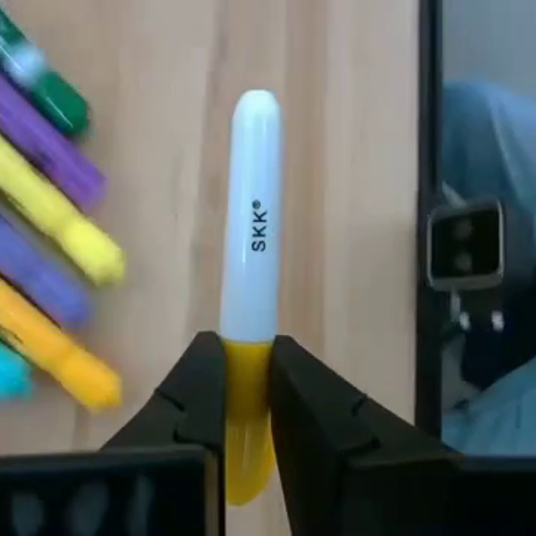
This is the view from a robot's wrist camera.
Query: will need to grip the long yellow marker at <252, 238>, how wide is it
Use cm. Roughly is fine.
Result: 1 cm
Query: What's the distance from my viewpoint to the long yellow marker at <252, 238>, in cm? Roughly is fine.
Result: 10 cm
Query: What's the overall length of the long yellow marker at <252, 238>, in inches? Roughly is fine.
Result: 4 in
